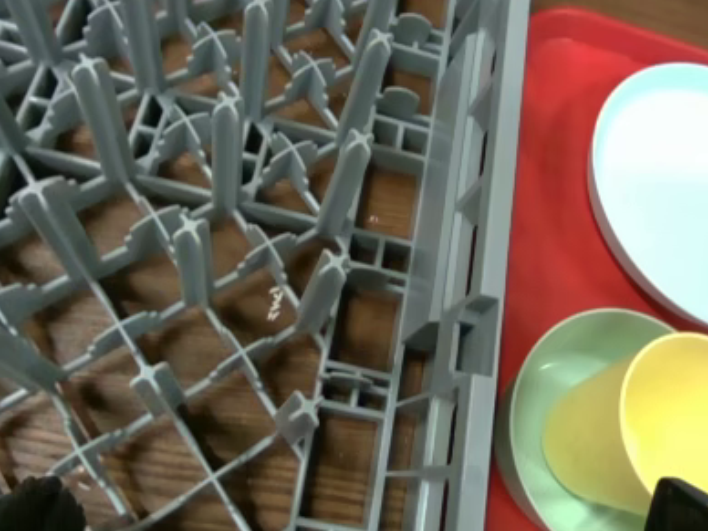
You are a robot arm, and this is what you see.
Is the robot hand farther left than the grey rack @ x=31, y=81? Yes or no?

no

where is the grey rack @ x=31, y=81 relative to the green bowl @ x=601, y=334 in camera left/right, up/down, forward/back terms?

left by 28.4 cm, up by 12.6 cm and back by 0.8 cm

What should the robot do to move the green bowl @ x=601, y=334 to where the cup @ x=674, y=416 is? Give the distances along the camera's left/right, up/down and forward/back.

right by 2.4 cm, down by 3.7 cm and back by 2.5 cm

